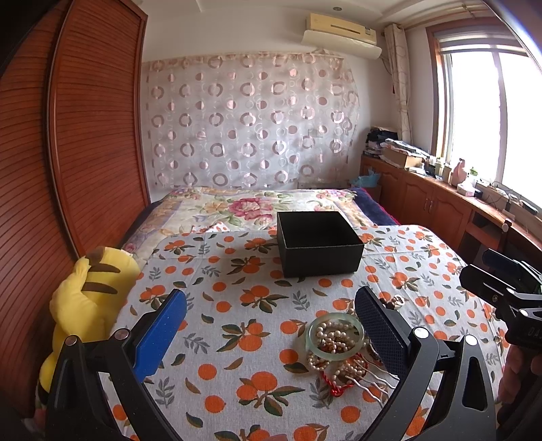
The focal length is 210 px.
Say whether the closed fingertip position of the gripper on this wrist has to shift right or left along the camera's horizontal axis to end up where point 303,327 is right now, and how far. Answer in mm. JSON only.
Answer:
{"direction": "right", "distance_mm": 41}

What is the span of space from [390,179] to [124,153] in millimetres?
2129

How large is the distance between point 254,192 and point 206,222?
50.3 cm

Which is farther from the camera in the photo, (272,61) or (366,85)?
(366,85)

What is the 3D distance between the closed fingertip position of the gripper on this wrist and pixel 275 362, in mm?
130

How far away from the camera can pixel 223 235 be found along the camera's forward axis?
43.6 centimetres

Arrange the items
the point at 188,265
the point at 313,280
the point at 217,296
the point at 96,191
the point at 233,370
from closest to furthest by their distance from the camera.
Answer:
the point at 233,370 → the point at 217,296 → the point at 313,280 → the point at 188,265 → the point at 96,191

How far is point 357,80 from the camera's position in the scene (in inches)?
68.32

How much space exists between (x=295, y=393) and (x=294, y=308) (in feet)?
0.401

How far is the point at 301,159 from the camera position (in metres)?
2.138

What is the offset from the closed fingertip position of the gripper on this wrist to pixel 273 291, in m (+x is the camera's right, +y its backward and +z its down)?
(0.004, -0.169, 0.054)

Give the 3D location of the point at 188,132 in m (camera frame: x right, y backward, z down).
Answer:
(-0.847, -1.860, -1.009)

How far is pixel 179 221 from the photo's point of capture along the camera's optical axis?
100.7 cm

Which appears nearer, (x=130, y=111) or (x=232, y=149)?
(x=130, y=111)

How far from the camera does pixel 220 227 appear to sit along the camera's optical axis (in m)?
0.980

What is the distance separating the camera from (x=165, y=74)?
1.501 m

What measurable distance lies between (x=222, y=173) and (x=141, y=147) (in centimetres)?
110.0

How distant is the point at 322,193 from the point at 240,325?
1325 mm

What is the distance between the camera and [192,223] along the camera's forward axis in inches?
40.78

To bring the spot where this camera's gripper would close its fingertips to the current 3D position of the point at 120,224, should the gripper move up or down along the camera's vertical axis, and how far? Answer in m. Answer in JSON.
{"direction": "up", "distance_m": 0.069}

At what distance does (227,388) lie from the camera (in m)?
0.167

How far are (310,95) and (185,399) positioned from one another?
2332mm

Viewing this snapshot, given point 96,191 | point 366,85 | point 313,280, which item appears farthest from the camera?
point 366,85

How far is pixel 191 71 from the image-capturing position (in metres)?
1.539

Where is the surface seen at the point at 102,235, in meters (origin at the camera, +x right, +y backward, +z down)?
(-0.771, -0.728, 0.020)

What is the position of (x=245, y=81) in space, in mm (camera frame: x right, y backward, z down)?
(-252, -1681, -1486)

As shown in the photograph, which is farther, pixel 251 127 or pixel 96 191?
pixel 251 127
